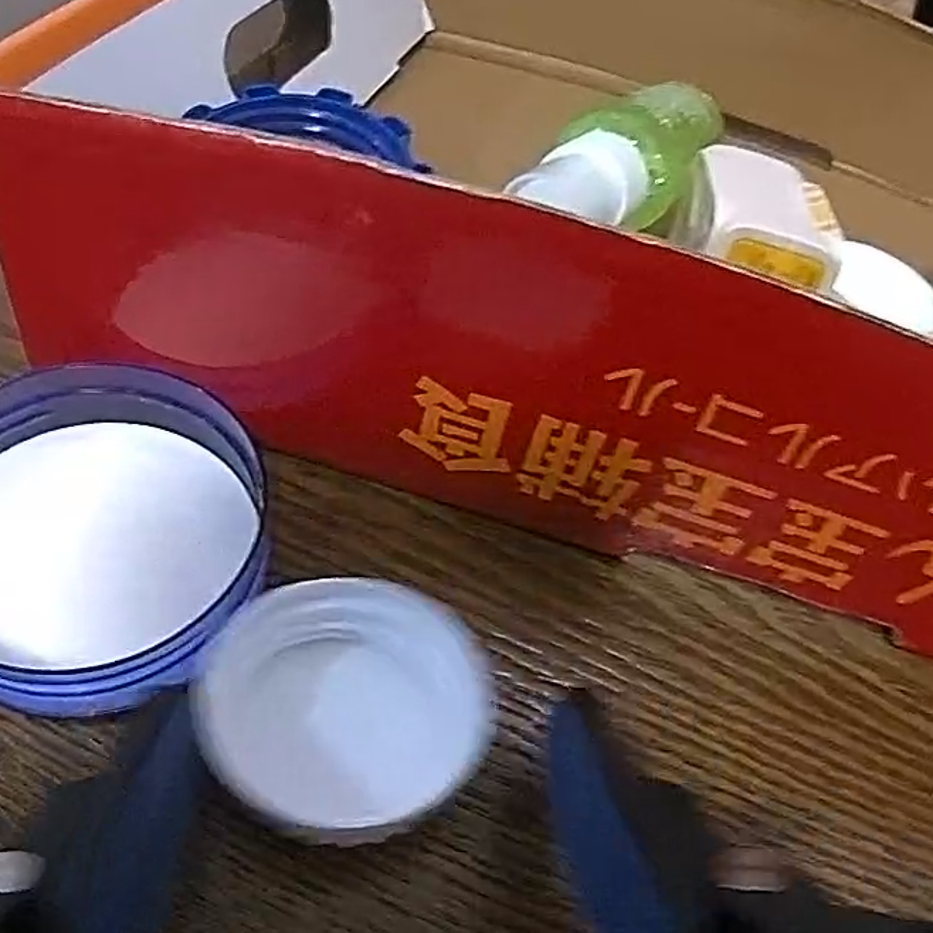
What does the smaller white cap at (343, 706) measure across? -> 40 mm
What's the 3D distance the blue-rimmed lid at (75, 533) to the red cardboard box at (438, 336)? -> 73 mm
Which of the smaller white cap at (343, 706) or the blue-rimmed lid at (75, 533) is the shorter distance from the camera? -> the smaller white cap
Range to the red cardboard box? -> 130 mm
